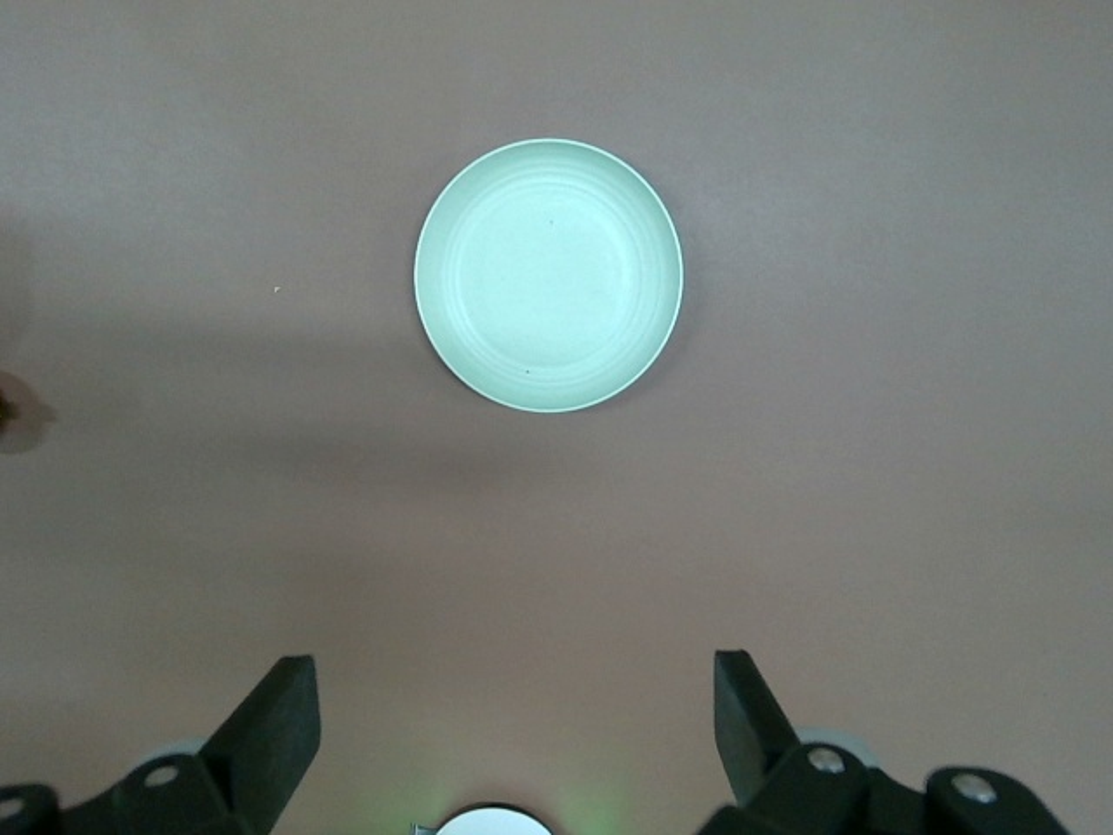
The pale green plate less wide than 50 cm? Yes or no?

Yes

